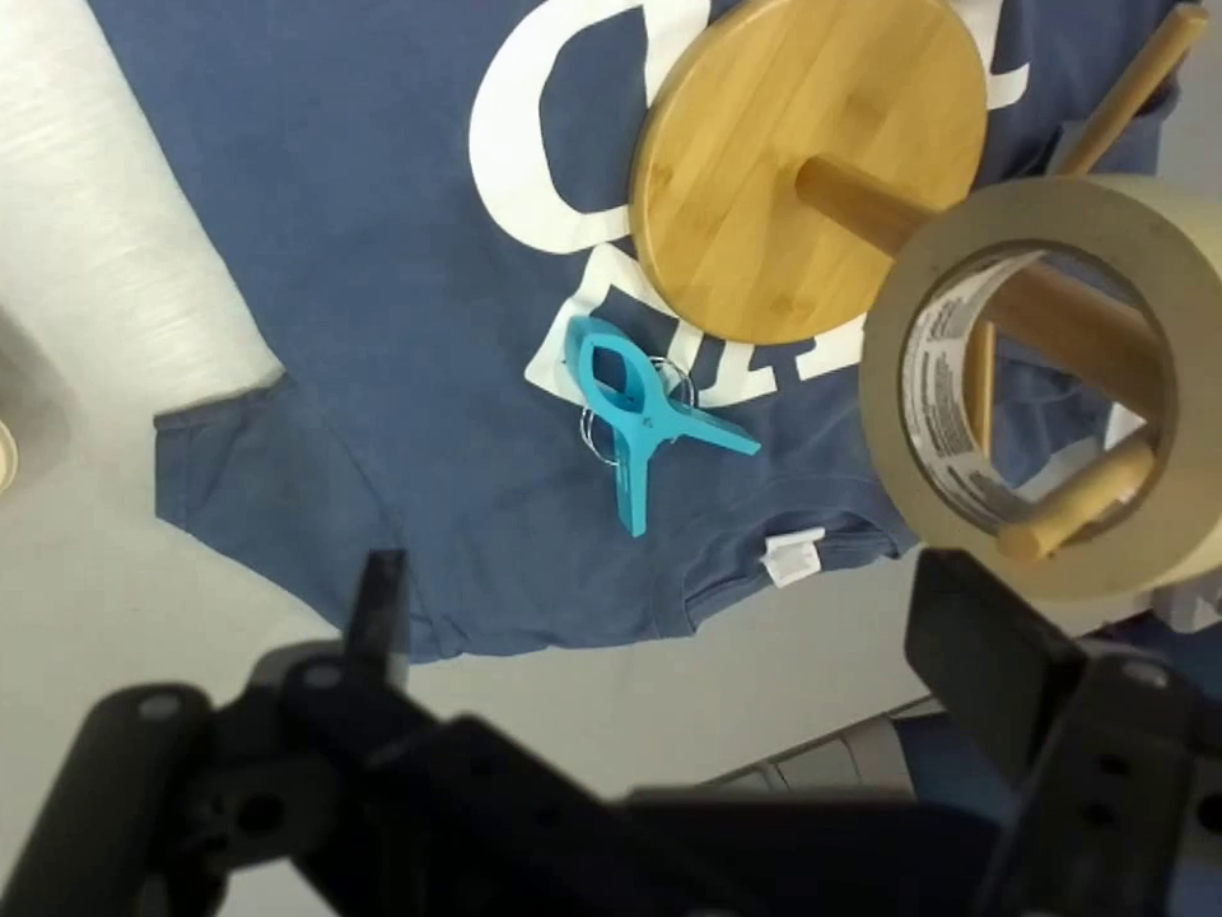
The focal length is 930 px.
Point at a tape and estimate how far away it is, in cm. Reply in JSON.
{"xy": [1180, 250], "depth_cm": 20.3}
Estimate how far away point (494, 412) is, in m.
0.457
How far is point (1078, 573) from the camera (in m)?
0.239
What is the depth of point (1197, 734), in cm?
10.7
